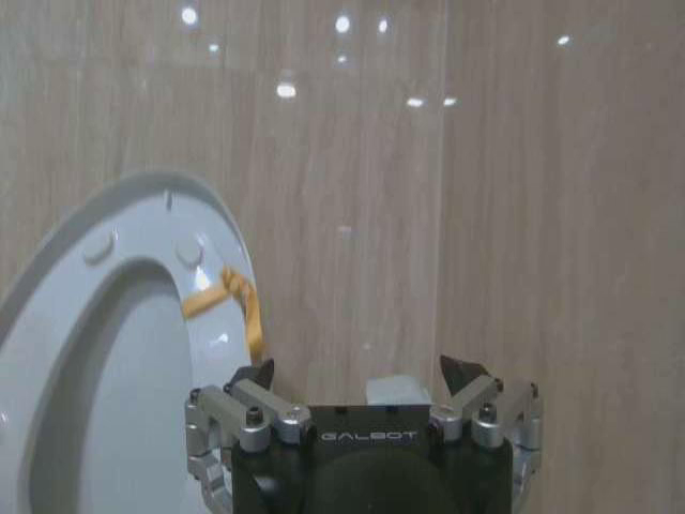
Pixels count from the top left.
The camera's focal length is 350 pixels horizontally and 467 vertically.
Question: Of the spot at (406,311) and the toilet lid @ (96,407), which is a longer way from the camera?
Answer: The spot at (406,311)

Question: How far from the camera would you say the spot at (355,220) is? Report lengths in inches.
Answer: 28.0 inches

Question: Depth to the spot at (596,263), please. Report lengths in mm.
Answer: 273 millimeters

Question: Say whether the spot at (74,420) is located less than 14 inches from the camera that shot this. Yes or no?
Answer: No

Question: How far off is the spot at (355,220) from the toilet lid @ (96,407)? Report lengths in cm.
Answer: 48.3 centimeters

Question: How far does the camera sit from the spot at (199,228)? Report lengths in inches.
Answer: 17.8 inches

